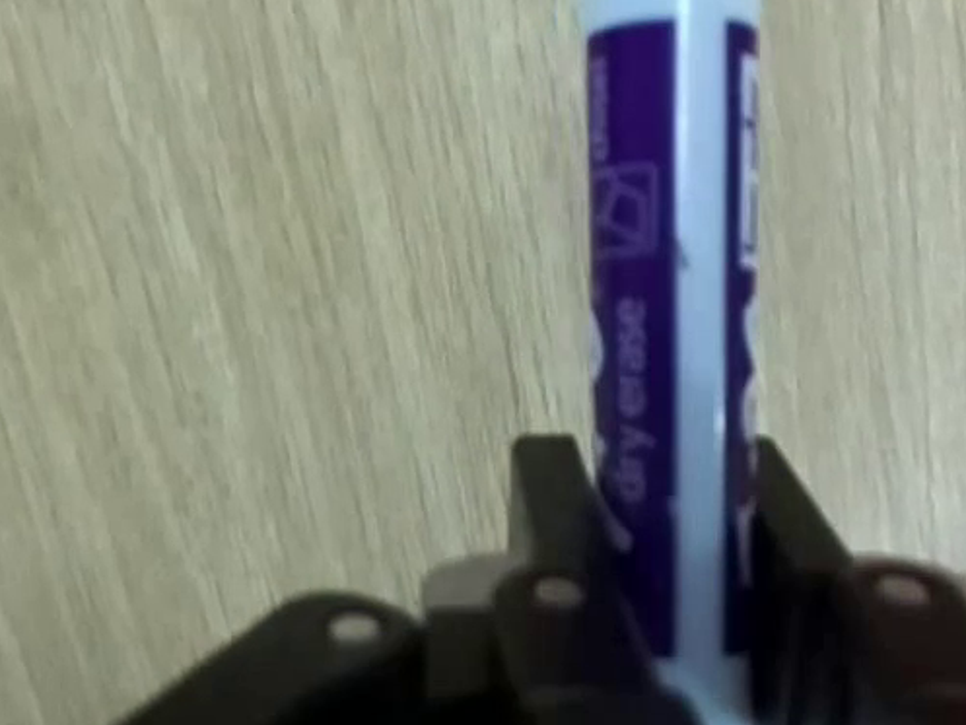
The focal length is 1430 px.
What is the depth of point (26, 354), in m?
0.249
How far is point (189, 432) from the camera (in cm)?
25.6
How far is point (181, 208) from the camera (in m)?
0.243
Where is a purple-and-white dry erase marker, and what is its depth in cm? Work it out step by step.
Pixel: (661, 158)
Endpoints: (592, 301), (751, 302)
Span in the image = sqrt((751 - 592)^2 + (302 - 301)^2) = 159 px
Real span: about 1.5 cm
Depth = focal length * real span / span in the image = 1430 * 1.5 / 159 = 13.5 cm
